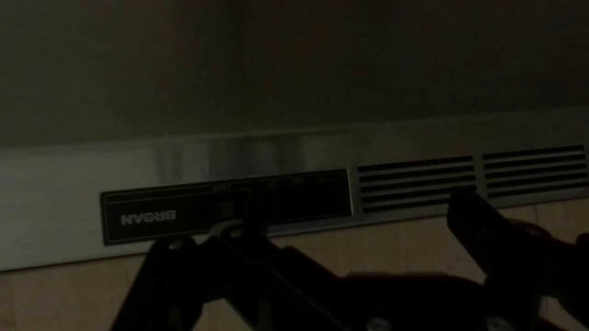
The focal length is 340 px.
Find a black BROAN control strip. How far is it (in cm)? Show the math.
Location: (150, 213)
Edges: (102, 219), (349, 194)
Apparent size = sqrt((349 - 102)^2 + (219 - 194)^2) = 248 px
Actual size: about 14.4 cm
Depth = focal length * actual size / apparent size = 340 * 14.4 / 248 = 19.7 cm
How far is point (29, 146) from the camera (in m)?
0.18
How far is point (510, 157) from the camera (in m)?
0.23
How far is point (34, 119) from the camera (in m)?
0.16
